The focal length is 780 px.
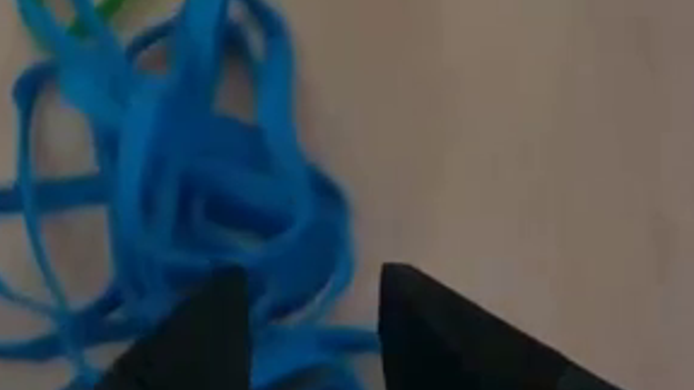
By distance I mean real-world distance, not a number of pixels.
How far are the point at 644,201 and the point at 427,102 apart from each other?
0.047 meters

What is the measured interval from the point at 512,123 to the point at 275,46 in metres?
0.053

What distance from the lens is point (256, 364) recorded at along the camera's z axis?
5.41 inches

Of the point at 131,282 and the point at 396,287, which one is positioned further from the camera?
the point at 131,282

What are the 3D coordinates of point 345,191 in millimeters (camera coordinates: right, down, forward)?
(-1, -1, 161)

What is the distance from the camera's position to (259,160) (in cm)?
15.2

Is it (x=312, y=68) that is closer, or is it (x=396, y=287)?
(x=396, y=287)

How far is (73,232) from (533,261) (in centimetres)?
9.3

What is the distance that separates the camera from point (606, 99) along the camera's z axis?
0.169m

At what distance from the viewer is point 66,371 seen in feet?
0.483

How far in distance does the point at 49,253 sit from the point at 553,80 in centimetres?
11.2

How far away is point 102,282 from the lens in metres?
0.153

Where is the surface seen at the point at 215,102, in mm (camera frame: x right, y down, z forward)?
(-28, -20, 164)

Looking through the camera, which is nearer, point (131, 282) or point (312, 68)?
point (131, 282)

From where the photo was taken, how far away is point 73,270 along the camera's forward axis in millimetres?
154

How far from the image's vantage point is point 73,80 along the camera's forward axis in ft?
0.501

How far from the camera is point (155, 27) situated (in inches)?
6.78

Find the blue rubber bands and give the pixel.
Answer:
(165, 239)
